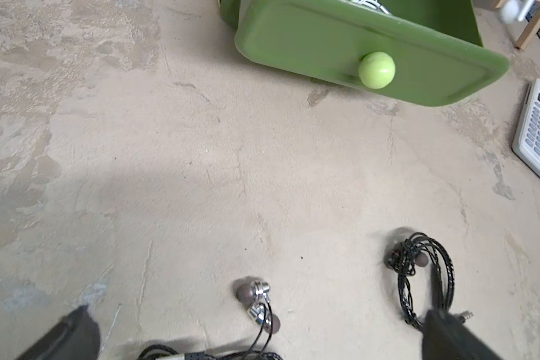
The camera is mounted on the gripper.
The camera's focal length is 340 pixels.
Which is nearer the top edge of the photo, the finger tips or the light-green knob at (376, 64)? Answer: The light-green knob at (376, 64)
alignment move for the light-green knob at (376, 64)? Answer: Right: 7.4 centimetres, then up: 2.5 centimetres
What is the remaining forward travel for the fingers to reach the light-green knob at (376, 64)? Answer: ~15.8 centimetres
